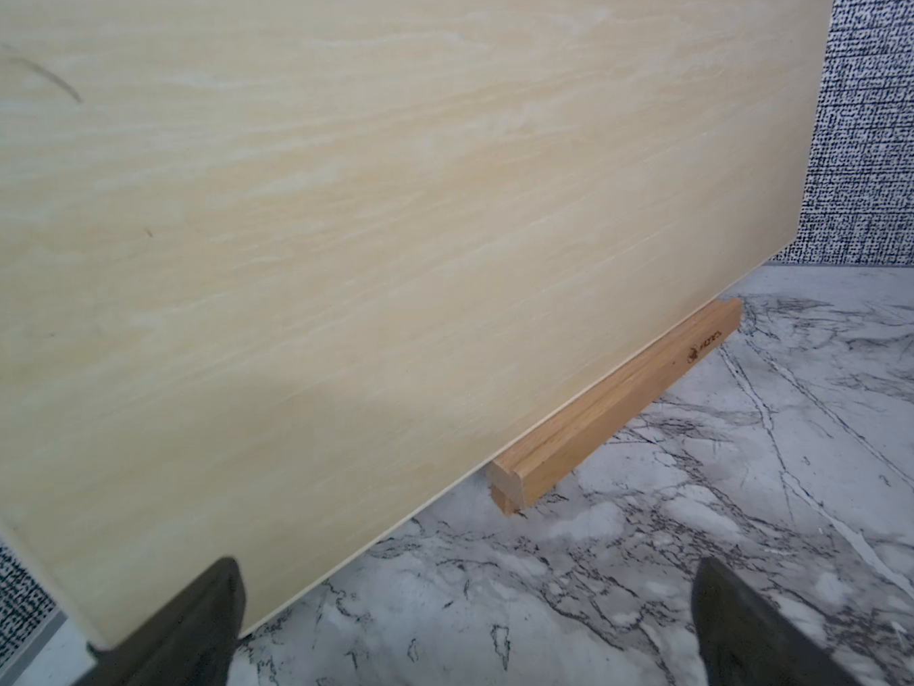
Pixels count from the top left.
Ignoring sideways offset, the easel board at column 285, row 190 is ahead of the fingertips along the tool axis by fifty-seven millimetres.
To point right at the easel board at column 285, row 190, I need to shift forty-five millimetres left and sixty-four millimetres up.
